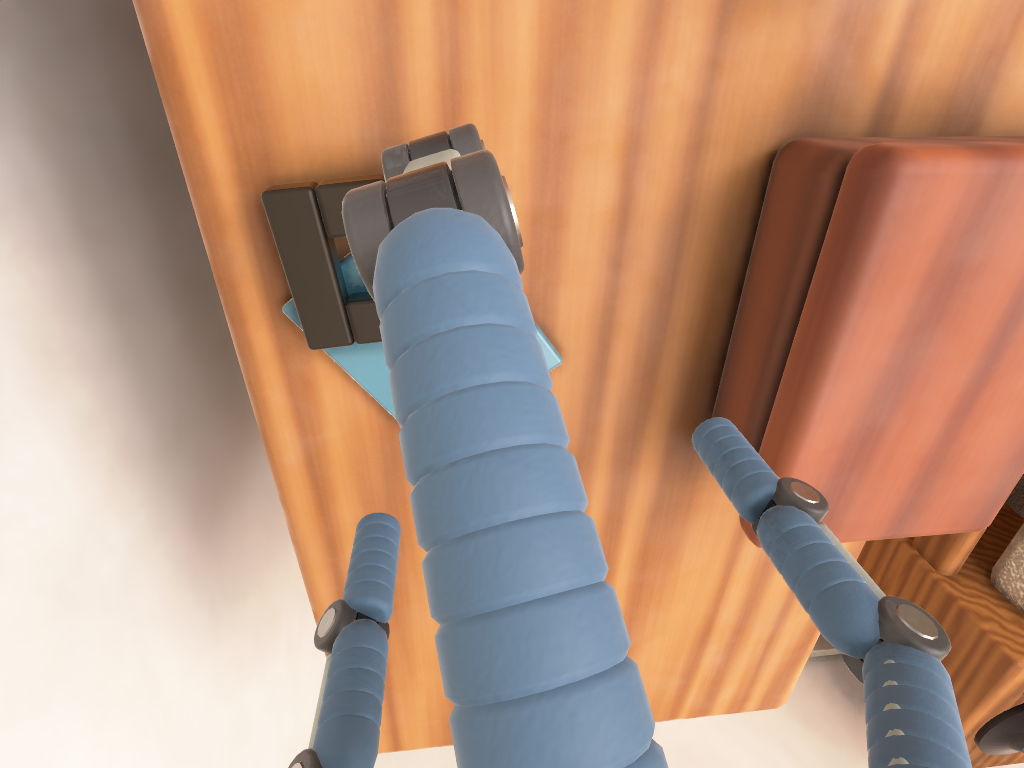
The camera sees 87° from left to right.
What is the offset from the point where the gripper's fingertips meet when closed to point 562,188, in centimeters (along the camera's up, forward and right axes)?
(11.1, 11.4, 2.5)

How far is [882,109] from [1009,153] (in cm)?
8.7

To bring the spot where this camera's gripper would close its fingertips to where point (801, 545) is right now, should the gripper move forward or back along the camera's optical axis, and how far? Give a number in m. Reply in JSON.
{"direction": "back", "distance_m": 0.036}

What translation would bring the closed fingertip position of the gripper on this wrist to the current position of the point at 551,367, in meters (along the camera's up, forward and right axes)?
(0.016, 0.162, 0.023)

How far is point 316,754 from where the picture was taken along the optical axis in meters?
0.13

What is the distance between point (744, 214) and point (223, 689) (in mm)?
914

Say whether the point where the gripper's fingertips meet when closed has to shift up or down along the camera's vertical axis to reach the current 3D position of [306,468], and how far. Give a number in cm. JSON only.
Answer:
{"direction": "down", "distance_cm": 5.3}

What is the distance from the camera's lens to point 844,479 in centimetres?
30.1

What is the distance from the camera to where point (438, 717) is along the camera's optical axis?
0.55m

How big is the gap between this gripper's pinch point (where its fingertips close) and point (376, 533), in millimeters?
67

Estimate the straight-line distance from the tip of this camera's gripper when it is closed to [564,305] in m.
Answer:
0.16

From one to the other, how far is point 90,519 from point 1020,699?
1980 mm

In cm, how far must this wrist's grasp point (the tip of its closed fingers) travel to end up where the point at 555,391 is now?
18.3

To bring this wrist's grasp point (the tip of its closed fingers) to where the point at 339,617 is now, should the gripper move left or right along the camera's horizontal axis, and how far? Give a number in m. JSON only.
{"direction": "left", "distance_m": 0.053}

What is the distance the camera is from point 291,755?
105.8 centimetres

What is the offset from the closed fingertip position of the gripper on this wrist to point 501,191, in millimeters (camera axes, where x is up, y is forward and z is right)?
(26, -119, -3)

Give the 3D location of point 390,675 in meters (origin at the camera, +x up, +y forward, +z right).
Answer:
(-0.272, 0.502, -0.113)

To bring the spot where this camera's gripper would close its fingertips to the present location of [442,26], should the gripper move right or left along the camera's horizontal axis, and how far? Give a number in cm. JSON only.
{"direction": "left", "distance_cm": 3.4}

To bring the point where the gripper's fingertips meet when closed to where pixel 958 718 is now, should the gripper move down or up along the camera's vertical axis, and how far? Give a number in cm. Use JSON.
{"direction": "down", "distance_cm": 5.9}

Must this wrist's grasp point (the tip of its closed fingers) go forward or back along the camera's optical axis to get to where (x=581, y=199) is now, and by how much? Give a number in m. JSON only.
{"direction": "forward", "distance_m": 0.118}
